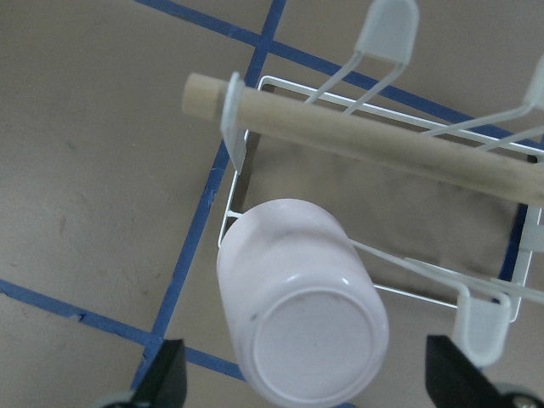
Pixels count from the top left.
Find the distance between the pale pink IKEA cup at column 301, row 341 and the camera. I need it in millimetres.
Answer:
Close to 139 mm.
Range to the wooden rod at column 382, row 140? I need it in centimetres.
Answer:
That's 12.5 cm.
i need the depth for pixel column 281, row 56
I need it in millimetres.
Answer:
Approximately 298 mm.
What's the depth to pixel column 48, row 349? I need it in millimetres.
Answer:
Its depth is about 288 mm.
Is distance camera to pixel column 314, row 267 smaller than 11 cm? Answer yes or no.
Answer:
no
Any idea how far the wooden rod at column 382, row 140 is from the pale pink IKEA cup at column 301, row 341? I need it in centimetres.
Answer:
Somewhere around 7.4 cm.
